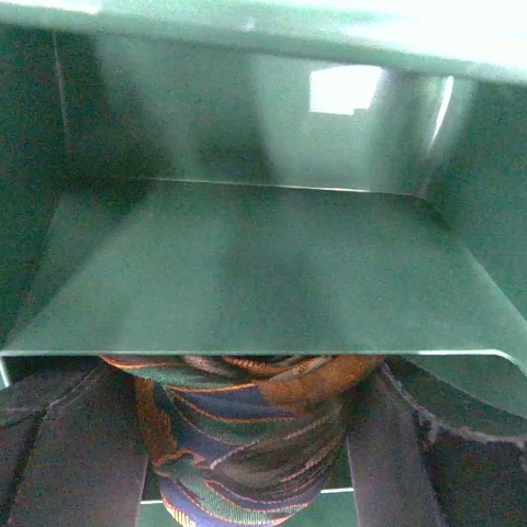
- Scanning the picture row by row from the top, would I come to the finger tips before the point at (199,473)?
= yes
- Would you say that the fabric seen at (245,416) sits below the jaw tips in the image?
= yes
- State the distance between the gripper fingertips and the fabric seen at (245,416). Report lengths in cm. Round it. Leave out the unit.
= 5
